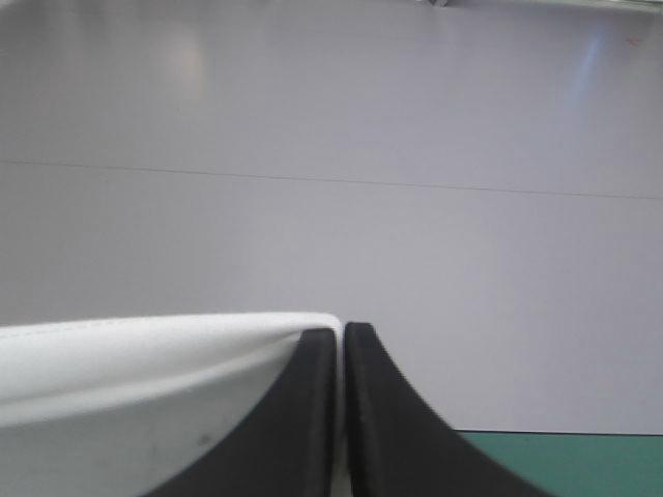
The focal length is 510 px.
### Depth estimate for the spot at x=269, y=426, please. Answer in cm.
7.7

### The spot at x=321, y=399 vs the spot at x=495, y=474: how much deeper into the scene is the first? Answer in cm.
2.3

### In three-dimensional space, how far apart are the spot at x=495, y=474 and the spot at x=423, y=465? Answer in cm.
0.9

### Which of these is closer to the viewer: the spot at x=355, y=358 or the spot at x=423, y=465?
spot at x=423, y=465

